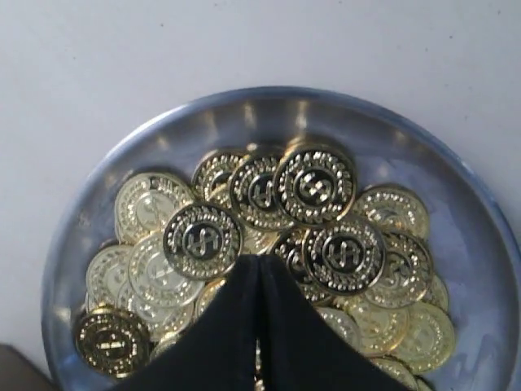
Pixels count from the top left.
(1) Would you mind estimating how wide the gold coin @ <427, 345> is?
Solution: 0.8 inches
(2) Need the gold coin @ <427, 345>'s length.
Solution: 1.2 inches
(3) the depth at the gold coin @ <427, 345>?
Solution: 6.9 inches
